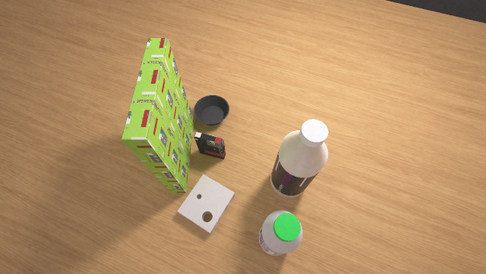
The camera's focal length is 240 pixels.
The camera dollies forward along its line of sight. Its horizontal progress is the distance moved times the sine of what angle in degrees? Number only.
29
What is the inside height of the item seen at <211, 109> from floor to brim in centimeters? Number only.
2
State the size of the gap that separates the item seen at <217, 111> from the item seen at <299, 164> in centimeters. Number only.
13
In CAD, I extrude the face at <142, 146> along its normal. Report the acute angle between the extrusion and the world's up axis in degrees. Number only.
90
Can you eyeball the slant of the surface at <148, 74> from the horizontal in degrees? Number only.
0
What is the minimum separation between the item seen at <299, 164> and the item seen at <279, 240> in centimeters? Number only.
4
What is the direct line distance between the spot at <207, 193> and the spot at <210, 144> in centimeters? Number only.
8
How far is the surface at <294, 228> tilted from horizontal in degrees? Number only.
0
